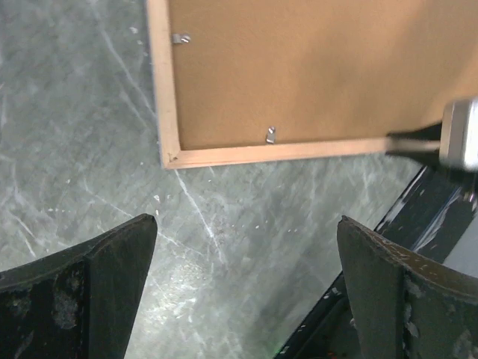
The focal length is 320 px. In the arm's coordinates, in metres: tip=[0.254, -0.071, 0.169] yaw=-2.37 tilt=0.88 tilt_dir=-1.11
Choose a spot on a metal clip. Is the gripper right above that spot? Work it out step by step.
Metal clip: pixel (178, 37)
Going straight down, the gripper lands at: (192, 188)
Gap right in the picture ≈ -0.012 m
Gap up in the picture ≈ 0.131 m
Picture right, in the arm's axes = (cos(yaw), sin(yaw)) = (cos(-2.37), sin(-2.37)) = (-0.717, -0.697)
Picture up, in the arm's axes = (-sin(yaw), cos(yaw)) = (0.697, -0.717)
Move = gap right × picture right + gap up × picture up = -0.012 × (-0.717, -0.697) + 0.131 × (0.697, -0.717) = (0.100, -0.086) m
Target = tip + move = (0.254, -0.071) + (0.100, -0.086) = (0.354, -0.157) m
Length of the move = √(0.100² + (-0.086)²) = 0.132 m
Lined up (within 0.02 m)? 0.132 ≥ 0.02, so no
